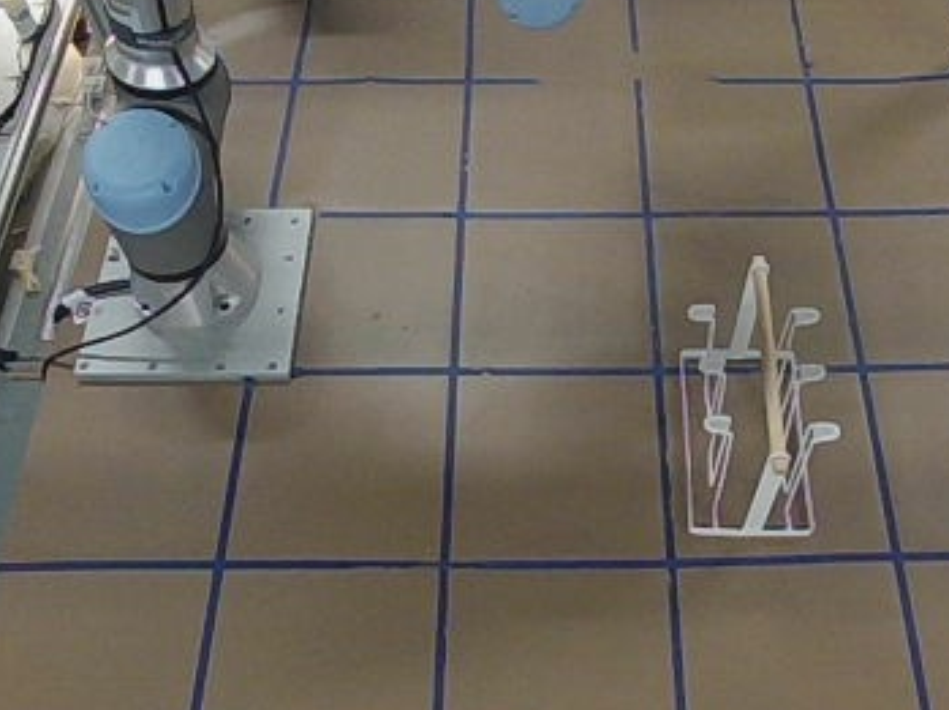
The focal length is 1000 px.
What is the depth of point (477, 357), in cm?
119.1
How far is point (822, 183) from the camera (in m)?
1.324
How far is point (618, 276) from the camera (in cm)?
124.9
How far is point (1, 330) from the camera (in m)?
2.164
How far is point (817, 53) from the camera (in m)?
1.443
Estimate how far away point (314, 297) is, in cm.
123.4
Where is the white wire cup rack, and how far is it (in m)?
(749, 439), 1.132 m
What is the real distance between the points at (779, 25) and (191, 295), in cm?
92.8
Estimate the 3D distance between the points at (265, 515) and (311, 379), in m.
0.179
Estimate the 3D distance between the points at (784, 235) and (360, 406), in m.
0.577
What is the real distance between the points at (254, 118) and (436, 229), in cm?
33.1
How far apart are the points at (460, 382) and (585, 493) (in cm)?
20.4
